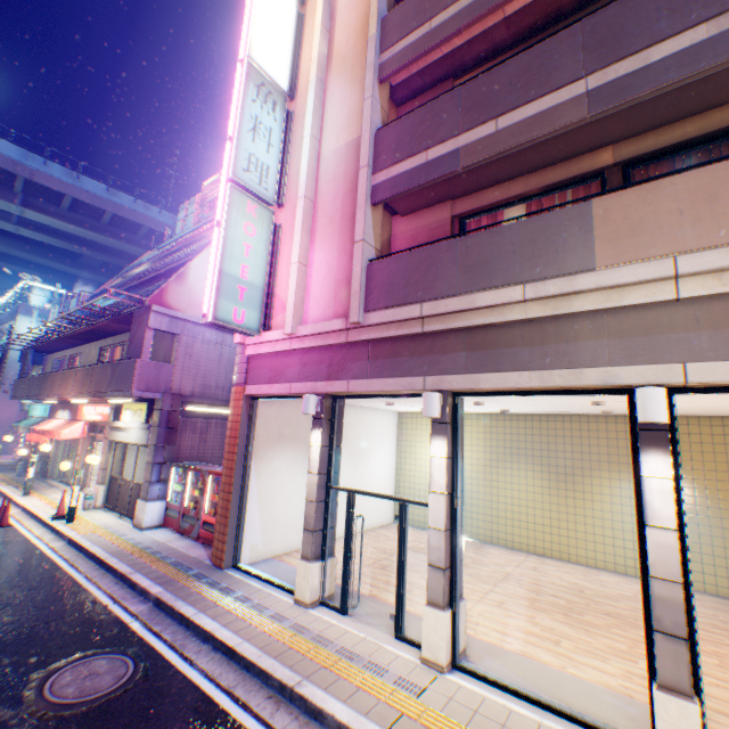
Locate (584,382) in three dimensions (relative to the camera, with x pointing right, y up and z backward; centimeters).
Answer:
(303, -24, -501)

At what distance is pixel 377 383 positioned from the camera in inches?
280

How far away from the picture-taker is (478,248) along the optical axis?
6.10 m

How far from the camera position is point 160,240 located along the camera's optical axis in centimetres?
4381

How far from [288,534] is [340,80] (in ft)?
40.9

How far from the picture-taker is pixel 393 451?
49.6 feet

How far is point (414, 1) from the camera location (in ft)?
26.7

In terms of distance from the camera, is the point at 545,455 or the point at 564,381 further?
the point at 545,455

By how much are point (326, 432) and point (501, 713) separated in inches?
202

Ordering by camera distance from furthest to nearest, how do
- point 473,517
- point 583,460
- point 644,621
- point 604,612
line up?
1. point 473,517
2. point 583,460
3. point 604,612
4. point 644,621

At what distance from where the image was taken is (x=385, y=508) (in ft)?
47.3

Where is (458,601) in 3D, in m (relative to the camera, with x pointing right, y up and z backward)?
(1.54, -3.89, -5.97)

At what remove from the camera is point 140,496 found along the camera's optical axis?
12500mm

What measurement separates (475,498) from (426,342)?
28.0 feet

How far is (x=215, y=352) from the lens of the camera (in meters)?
14.1

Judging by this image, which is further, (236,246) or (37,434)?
(37,434)

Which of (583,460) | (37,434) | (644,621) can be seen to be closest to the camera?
(644,621)

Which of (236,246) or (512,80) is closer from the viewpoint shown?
(512,80)

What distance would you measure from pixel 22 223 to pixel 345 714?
54549mm

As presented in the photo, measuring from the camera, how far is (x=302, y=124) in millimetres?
10219

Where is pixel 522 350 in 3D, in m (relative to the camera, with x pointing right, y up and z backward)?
(2.42, 0.22, -5.59)

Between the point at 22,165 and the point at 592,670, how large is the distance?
4986cm

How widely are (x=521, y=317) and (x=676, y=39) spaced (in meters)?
4.14
